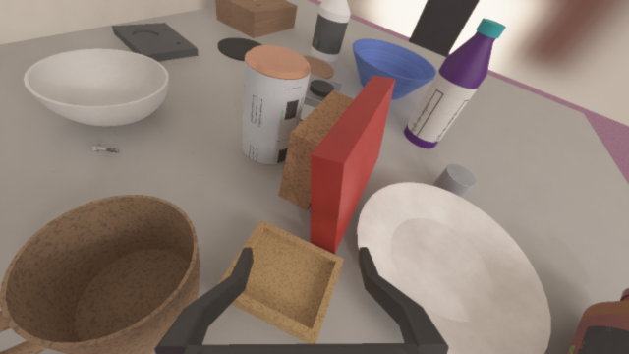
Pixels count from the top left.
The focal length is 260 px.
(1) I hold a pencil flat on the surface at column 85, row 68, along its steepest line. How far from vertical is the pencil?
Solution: about 26°
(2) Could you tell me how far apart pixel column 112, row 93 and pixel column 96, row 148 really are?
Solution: about 4.3 inches
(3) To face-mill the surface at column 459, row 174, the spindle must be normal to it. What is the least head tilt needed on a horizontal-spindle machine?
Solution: about 90°
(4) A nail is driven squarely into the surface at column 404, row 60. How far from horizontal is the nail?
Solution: about 32°
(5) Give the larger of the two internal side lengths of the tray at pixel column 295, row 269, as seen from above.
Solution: about 2.9 inches
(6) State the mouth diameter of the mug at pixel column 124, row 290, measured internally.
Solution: about 3.4 inches
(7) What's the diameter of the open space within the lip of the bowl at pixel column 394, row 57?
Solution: about 6.6 inches
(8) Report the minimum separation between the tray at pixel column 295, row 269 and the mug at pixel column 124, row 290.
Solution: about 0.5 inches
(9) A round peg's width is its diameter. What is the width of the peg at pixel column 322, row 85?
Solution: about 1.7 inches
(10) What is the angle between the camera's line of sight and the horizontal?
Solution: about 45°
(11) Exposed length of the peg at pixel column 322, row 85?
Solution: about 0.4 inches
